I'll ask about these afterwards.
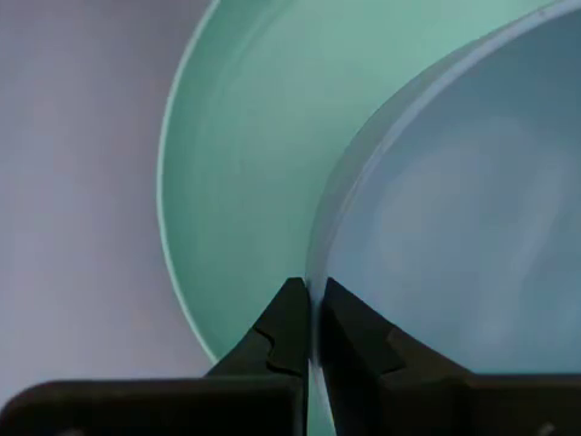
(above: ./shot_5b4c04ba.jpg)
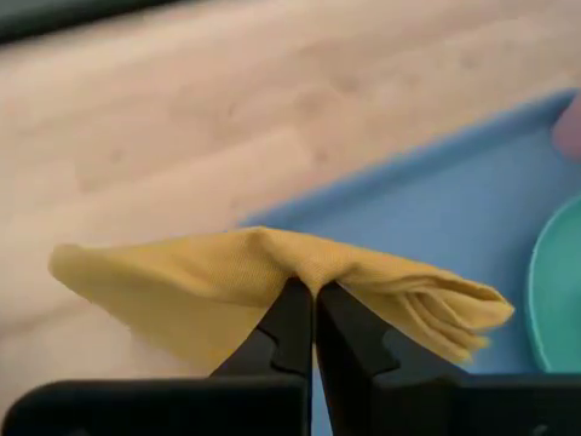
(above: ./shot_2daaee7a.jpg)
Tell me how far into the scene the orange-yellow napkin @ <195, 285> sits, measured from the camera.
around 0.132 m
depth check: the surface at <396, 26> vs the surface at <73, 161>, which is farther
the surface at <396, 26>
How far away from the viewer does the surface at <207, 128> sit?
around 0.366 m
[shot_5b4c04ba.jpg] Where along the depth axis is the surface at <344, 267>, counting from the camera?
around 0.122 m
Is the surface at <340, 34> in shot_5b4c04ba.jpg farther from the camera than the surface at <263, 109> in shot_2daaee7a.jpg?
no
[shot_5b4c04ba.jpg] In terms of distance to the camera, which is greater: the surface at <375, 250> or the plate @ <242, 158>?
the plate @ <242, 158>
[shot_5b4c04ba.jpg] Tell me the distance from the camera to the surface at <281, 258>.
around 0.187 m
